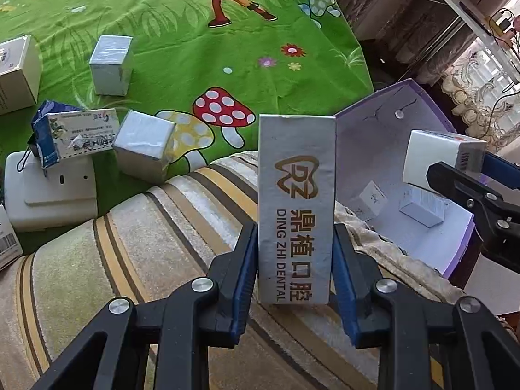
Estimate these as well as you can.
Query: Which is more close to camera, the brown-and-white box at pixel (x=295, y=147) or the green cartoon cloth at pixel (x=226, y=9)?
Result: the brown-and-white box
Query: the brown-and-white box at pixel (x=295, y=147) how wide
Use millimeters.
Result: around 28mm
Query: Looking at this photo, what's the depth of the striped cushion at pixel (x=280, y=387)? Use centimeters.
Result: around 8.9cm
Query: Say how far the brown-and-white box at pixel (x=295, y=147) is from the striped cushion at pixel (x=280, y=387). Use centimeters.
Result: around 10.1cm
